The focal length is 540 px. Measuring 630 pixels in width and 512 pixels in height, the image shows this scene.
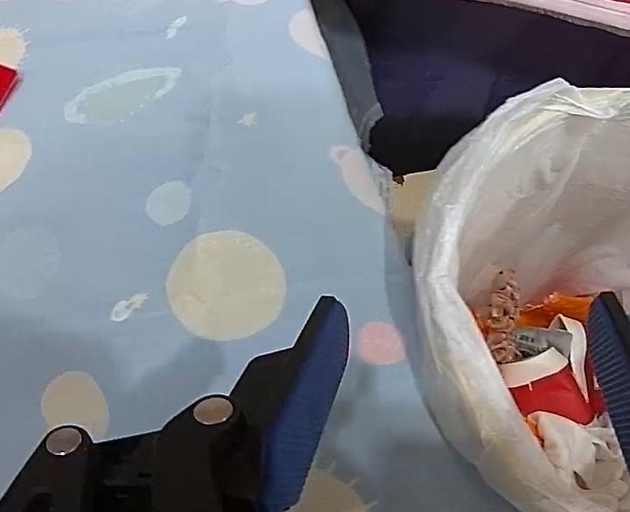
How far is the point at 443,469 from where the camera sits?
19.3 centimetres

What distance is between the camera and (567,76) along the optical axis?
0.536 metres

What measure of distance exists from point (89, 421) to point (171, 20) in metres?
0.233

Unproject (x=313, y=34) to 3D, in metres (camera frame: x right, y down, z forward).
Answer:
(-0.005, -0.131, 0.307)

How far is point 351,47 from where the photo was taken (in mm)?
515

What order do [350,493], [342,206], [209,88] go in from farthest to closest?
1. [209,88]
2. [342,206]
3. [350,493]

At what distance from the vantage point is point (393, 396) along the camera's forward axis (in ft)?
0.678

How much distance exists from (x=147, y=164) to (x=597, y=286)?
0.344 m

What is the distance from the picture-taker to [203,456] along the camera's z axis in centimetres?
7.9

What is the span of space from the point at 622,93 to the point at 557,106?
1.76 inches

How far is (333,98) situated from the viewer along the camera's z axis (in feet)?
0.929

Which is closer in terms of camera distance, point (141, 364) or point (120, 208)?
point (141, 364)

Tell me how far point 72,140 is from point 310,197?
0.139 metres

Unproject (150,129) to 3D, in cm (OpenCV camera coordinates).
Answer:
(-8.9, -6.2, 27.3)

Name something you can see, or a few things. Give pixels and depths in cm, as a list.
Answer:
- blue dotted tablecloth (112, 208): 25.4 cm

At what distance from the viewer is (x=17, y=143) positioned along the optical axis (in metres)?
0.275

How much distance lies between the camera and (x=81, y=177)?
0.863ft

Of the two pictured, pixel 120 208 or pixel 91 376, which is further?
pixel 120 208
